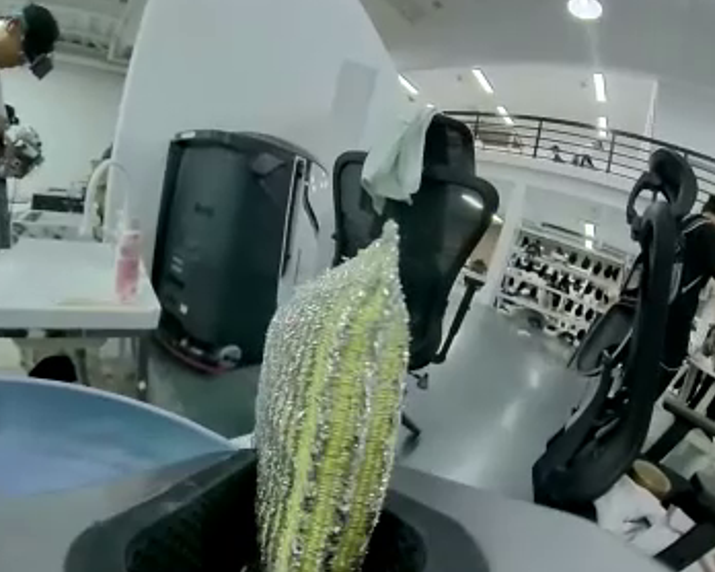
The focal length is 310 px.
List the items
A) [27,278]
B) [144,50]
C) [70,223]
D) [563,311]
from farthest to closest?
[563,311], [70,223], [144,50], [27,278]

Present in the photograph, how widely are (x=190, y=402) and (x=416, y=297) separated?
936 mm

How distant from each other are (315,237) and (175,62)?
1.124 m

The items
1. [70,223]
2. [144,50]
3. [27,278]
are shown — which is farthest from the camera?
[70,223]

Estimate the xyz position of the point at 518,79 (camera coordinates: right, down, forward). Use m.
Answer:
(3.098, -3.717, 5.072)

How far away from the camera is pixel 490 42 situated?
15.325 feet

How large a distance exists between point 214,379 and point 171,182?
3.118 ft

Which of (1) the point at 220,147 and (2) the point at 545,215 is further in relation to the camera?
(2) the point at 545,215

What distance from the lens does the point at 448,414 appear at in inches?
65.35

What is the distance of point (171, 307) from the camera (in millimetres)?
1270

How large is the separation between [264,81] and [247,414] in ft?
5.912

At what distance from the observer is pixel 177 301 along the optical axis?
1244mm

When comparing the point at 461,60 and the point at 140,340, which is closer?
the point at 140,340

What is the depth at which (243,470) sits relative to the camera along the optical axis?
80 millimetres

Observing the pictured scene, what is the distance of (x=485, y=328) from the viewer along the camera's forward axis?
380.0 cm

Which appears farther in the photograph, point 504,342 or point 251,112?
point 504,342

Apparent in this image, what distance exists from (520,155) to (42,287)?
6388 millimetres

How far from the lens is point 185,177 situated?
118.6cm

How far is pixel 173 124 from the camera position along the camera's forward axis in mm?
1245

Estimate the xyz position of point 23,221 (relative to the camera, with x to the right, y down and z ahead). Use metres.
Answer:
(-1.638, -0.365, 0.987)

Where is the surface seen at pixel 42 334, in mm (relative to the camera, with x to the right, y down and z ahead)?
(-680, 102, 455)

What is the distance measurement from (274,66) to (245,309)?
1.483m

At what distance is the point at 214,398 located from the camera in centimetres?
112.3
